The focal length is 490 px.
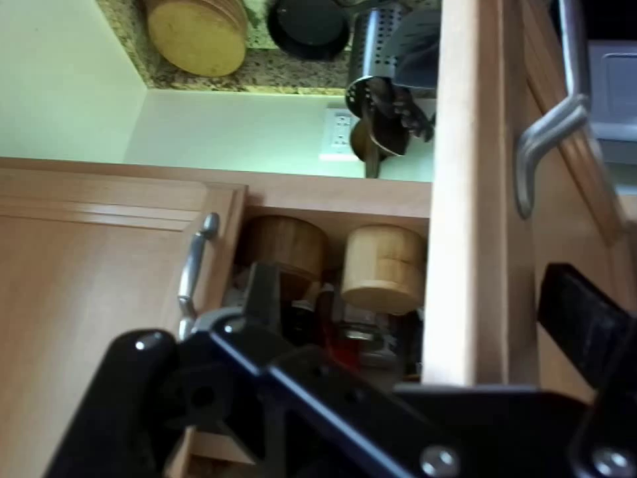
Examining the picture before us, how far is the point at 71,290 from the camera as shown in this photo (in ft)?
1.529

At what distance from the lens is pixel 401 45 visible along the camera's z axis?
65.4 centimetres

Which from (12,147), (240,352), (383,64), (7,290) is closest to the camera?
(240,352)

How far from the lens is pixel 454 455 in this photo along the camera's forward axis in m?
0.070

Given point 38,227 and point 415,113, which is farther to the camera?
point 415,113

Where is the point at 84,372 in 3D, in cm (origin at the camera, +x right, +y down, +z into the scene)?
(-20.6, 11.8, 43.0)

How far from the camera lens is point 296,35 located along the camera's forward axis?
0.956m

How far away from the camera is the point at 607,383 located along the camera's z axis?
0.293 ft

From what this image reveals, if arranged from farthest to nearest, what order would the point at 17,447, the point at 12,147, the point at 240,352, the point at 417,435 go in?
the point at 12,147, the point at 17,447, the point at 240,352, the point at 417,435

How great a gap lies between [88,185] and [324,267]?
26.3cm

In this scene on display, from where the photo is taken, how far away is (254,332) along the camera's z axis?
11.3 cm

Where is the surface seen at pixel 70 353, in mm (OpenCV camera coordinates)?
(-223, 103, 439)

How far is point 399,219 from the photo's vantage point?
1.631 ft

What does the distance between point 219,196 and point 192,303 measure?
0.113m

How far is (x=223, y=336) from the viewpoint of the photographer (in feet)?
0.365

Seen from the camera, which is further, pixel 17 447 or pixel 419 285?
pixel 419 285

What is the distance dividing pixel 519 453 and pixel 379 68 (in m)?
0.782

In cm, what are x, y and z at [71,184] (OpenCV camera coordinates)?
(-25.7, -5.7, 50.9)

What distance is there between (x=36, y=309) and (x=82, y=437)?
1.458 ft

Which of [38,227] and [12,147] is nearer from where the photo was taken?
[38,227]

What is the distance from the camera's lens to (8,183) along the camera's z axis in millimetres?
522

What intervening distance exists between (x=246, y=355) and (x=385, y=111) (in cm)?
68.3

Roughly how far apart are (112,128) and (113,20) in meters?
0.187
